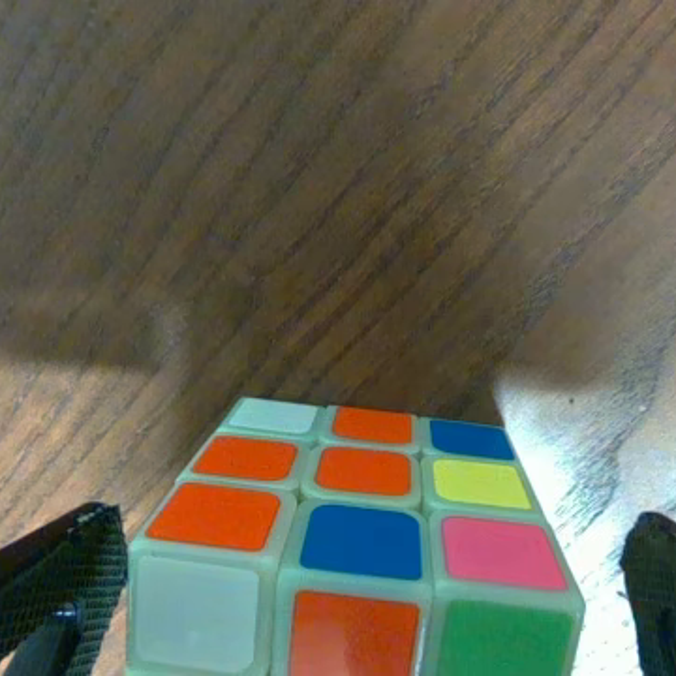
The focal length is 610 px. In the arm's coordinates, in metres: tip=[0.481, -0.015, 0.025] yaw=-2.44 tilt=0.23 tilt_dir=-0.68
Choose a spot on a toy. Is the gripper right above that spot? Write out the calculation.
Toy: at (346, 553)
Where the gripper would land: (366, 559)
Gap right in the image ≈ -0.002 m
Gap up in the image ≈ 0.012 m
Image right, in the arm's axes = (cos(yaw), sin(yaw)) = (cos(-2.44), sin(-2.44)) = (-0.764, -0.645)
Image up, in the arm's axes = (-sin(yaw), cos(yaw)) = (0.645, -0.764)
Move = gap right · image right + gap up · image up = -0.002 · (-0.764, -0.645) + 0.012 · (0.645, -0.764) = (0.009, -0.008) m
New position = tip + move = (0.481, -0.015) + (0.009, -0.008) = (0.490, -0.023) m
Length of the move = √(0.009² + (-0.008)²) = 0.012 m
Lined up (within 0.02 m)? 0.012 < 0.02, so yes
